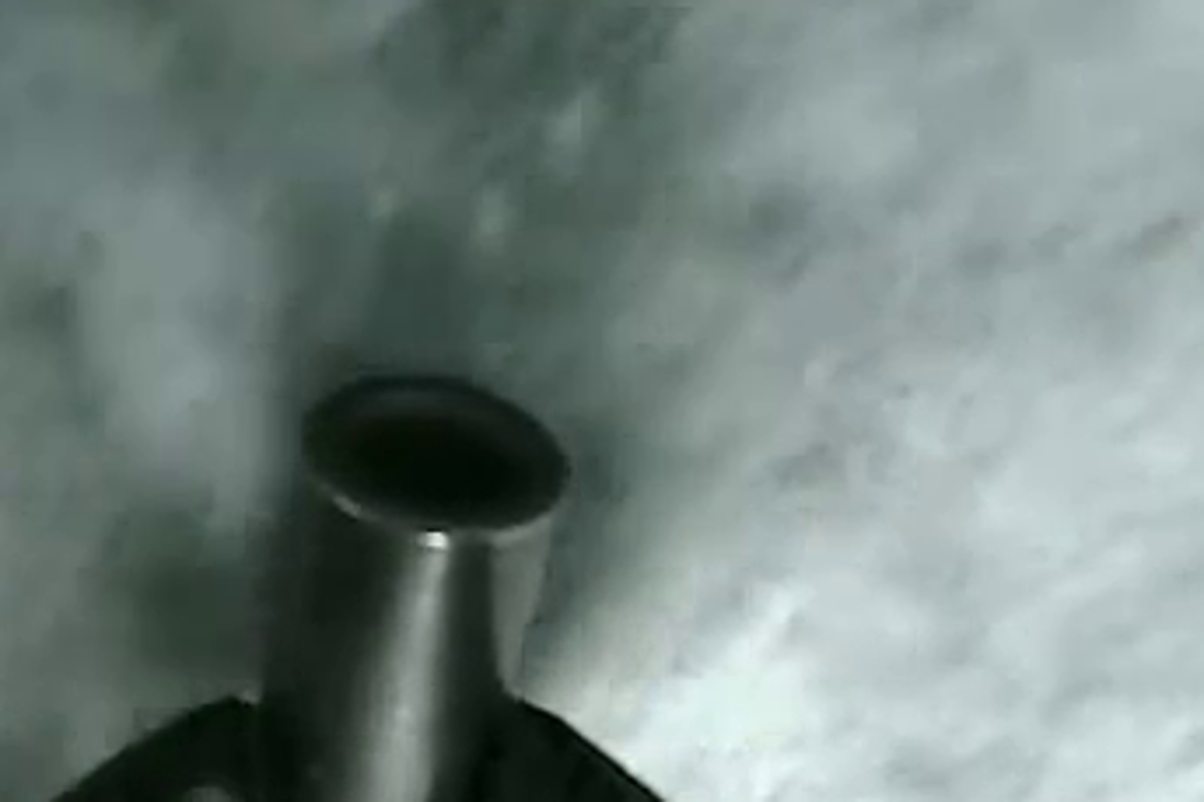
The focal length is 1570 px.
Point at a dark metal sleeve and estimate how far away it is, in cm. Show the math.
Location: (411, 597)
Edges: (276, 608), (520, 655)
Span in the image = √((520 − 276)² + (655 − 608)²) = 248 px
Actual span ≈ 1.7 cm
Distance from the camera = focal length × actual span ÷ span in the image = 1570 × 1.7 ÷ 248 = 10.8 cm
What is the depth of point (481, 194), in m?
0.102
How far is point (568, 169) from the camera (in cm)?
10.1
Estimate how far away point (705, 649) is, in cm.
11.8
